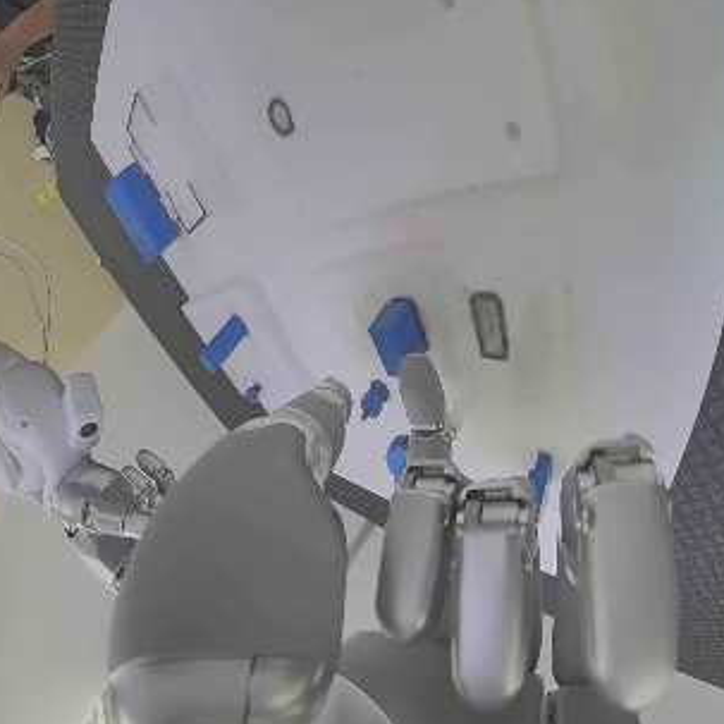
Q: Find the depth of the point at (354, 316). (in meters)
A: about 0.163 m
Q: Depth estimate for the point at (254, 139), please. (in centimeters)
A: about 13.0 cm
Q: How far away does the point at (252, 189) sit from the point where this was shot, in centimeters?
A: about 15.3 cm
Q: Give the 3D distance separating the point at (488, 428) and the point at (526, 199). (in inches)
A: about 3.8 in
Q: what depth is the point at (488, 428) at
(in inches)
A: about 6.1 in
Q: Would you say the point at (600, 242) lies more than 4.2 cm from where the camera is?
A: yep
